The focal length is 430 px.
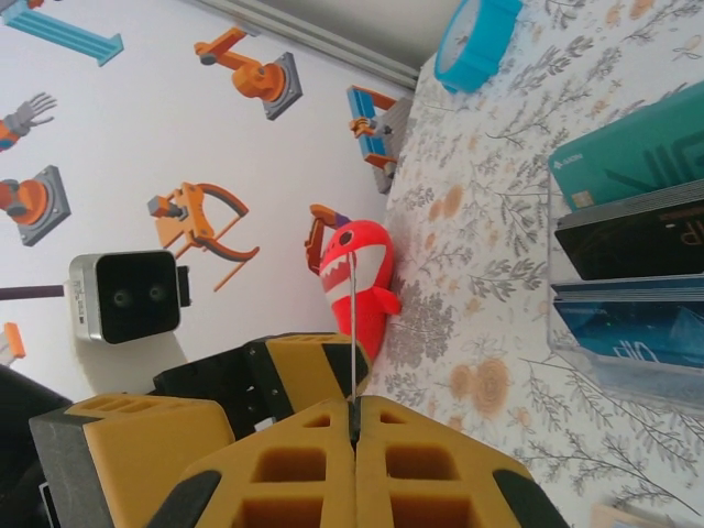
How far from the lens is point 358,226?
1.885 feet

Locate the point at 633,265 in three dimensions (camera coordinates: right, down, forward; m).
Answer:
(0.127, 0.001, 0.195)

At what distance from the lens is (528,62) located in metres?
0.412

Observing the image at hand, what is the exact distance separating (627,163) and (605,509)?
17.6 centimetres

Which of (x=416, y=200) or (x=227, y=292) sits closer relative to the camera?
(x=416, y=200)

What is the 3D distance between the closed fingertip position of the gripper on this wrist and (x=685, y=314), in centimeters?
14.7

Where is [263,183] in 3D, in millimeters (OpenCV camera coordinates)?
(-153, -137, 740)

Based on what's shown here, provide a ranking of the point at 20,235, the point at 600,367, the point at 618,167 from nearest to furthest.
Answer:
the point at 618,167
the point at 600,367
the point at 20,235

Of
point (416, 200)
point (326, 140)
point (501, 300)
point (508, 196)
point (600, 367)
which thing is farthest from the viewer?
point (326, 140)

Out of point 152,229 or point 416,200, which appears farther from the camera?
point 152,229

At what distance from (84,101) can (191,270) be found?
0.306 m

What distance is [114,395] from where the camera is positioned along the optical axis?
0.159 m

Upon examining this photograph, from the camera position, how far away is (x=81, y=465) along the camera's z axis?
12.5cm

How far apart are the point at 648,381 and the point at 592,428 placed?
53 mm

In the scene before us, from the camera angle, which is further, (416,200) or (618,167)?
(416,200)

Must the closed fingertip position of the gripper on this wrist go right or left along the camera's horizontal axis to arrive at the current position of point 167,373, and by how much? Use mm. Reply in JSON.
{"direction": "left", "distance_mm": 90}

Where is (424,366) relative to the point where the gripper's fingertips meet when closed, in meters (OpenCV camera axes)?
(0.072, 0.073, 0.353)

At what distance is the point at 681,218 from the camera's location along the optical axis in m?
0.166

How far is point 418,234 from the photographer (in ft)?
1.809

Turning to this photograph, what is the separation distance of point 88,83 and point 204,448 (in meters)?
0.732

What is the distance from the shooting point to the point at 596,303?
20.2cm

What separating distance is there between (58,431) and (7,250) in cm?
65.4

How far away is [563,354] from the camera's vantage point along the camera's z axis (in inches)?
10.90

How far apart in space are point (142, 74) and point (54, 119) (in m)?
0.148

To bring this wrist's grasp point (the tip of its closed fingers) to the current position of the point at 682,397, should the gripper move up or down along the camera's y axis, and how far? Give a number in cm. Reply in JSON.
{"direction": "down", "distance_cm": 2.5}

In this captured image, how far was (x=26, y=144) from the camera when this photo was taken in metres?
0.642

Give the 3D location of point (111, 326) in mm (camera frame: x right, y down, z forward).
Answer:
(-112, 29, 199)
